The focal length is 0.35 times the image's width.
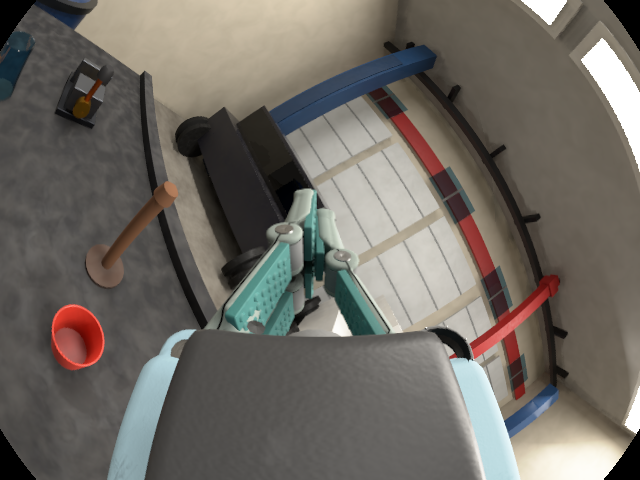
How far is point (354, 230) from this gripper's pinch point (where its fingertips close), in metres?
3.49

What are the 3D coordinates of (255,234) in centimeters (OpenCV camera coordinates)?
(-62.4, -5.3, 210.4)

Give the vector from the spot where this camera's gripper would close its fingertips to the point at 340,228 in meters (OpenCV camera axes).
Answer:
(0.336, -0.183, 3.483)

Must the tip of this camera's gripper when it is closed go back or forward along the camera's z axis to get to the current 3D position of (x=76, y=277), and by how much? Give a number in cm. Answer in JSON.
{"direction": "forward", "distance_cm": 5.7}

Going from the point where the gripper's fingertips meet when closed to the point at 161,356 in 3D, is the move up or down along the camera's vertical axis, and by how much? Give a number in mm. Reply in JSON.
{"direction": "down", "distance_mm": 31}

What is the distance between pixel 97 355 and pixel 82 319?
52mm

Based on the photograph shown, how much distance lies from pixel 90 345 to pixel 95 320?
5.7 cm

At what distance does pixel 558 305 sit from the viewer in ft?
7.33

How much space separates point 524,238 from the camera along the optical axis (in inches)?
101.42

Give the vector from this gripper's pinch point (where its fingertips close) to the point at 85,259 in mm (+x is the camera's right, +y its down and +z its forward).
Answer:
(-372, 35, 83)

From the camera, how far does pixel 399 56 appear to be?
7.961 ft

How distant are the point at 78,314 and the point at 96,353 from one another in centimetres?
5.0

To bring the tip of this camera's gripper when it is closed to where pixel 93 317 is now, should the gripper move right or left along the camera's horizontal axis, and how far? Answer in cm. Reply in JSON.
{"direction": "left", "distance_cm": 25.3}

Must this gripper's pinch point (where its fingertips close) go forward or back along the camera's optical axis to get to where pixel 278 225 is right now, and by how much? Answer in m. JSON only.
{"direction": "back", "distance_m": 0.041}

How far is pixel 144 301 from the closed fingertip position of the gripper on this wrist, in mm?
380

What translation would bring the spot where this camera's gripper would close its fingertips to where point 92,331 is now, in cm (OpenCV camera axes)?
(-27.2, 11.5, 2.0)

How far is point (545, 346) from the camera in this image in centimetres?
274.5

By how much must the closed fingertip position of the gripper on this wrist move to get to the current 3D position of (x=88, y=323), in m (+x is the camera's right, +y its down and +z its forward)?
(-0.274, 0.104, 0.018)

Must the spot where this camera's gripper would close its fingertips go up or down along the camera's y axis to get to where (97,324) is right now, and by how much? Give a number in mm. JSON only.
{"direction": "down", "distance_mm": 100}

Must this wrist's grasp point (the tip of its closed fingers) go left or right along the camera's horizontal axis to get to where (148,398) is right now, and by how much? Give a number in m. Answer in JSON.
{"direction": "left", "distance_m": 0.031}
